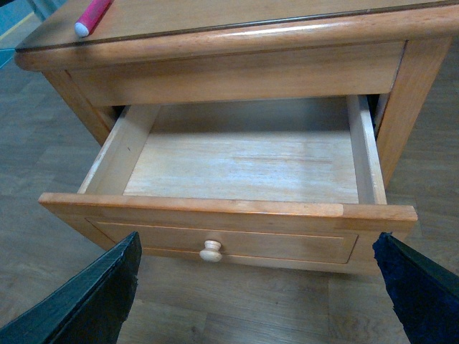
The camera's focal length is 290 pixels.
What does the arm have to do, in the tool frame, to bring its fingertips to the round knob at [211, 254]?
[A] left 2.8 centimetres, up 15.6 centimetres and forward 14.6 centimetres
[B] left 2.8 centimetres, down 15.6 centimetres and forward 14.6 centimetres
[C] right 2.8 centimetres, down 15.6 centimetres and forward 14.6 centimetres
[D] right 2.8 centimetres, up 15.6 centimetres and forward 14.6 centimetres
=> B
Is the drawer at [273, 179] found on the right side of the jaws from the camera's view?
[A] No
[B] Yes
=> B
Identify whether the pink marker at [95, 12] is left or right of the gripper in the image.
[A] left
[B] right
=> A
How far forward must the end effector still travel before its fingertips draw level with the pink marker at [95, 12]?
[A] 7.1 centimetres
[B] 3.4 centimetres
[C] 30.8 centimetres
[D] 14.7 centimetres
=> C
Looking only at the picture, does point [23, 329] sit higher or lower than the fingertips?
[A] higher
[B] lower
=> B
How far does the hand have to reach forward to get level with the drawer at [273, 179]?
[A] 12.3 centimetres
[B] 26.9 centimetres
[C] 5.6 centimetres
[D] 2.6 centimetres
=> B
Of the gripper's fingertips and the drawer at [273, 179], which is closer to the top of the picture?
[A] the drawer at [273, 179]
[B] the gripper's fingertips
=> A
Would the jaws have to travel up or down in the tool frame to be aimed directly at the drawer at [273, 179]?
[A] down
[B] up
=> A
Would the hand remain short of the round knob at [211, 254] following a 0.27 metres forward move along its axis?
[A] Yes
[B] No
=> B
